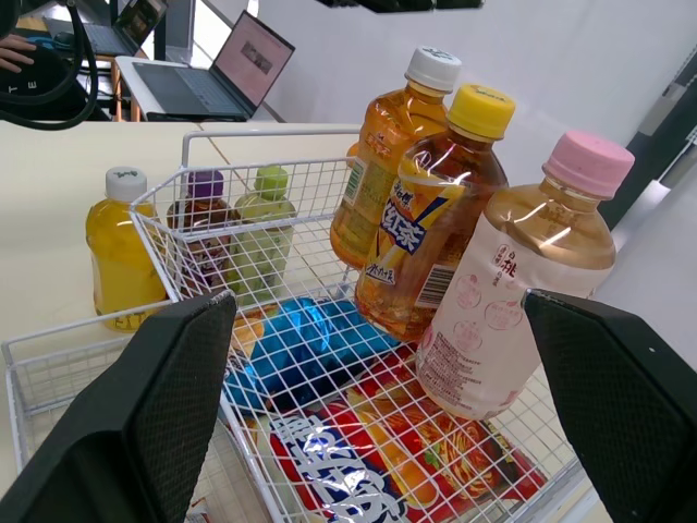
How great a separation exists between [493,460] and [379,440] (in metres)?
0.09

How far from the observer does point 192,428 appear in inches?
2.89

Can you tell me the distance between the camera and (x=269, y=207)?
41.5 cm

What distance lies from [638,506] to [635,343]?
0.03 metres

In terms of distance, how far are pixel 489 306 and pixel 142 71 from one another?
1.18m

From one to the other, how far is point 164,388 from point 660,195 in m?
0.81

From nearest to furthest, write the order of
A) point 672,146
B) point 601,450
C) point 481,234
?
1. point 601,450
2. point 481,234
3. point 672,146

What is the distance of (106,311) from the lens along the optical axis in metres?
0.39

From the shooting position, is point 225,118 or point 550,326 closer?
point 550,326

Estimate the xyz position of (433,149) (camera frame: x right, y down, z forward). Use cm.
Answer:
(4.6, -6.4, 23.5)

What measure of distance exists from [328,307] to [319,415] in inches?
3.79

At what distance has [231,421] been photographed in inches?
7.04

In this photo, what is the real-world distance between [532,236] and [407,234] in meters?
0.07

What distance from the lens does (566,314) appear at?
86mm

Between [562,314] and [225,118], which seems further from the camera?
[225,118]

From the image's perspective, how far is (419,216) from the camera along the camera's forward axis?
238mm

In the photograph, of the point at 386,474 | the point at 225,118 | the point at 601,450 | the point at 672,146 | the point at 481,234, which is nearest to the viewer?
the point at 601,450

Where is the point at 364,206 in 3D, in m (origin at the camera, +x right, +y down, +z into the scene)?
(0.010, -0.042, 0.305)

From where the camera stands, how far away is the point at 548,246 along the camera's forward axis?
191 mm

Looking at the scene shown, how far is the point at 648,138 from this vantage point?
2.198ft

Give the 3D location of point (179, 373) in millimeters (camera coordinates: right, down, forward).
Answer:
(-28, 17, 68)

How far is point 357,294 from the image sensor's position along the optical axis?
31.1cm

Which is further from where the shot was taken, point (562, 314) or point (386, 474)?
point (386, 474)
